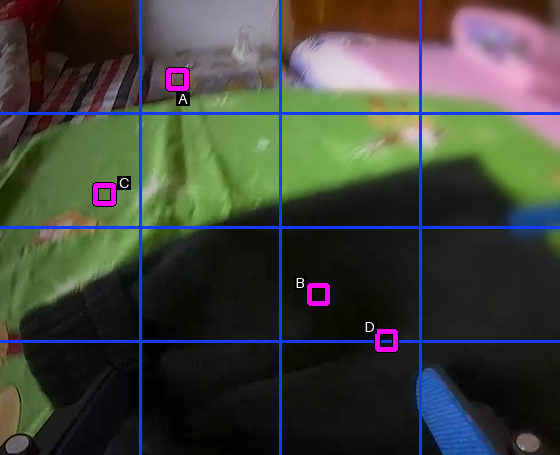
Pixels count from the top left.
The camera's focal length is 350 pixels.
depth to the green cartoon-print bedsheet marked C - 287 mm
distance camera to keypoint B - 135 mm
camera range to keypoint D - 130 mm
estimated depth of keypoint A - 1087 mm
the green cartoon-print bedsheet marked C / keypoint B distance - 235 mm
